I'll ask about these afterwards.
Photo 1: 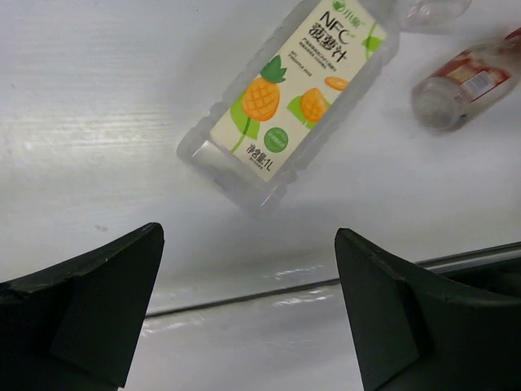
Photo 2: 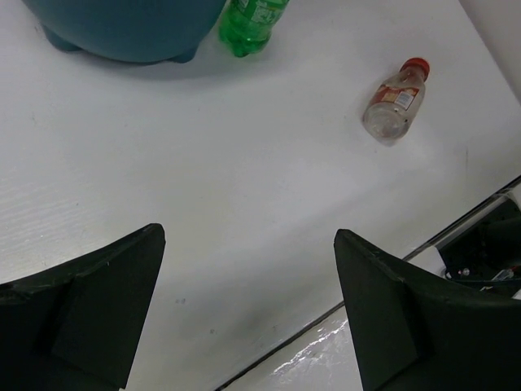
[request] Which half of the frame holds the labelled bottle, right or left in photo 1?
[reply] right
